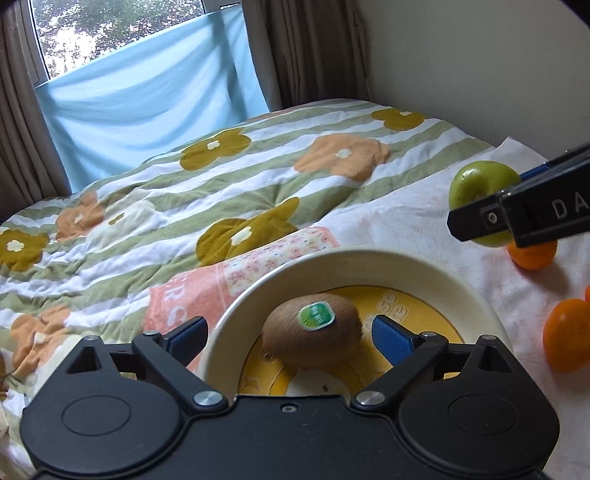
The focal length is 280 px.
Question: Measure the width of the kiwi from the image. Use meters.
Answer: approximately 0.062 m

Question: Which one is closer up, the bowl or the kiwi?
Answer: the kiwi

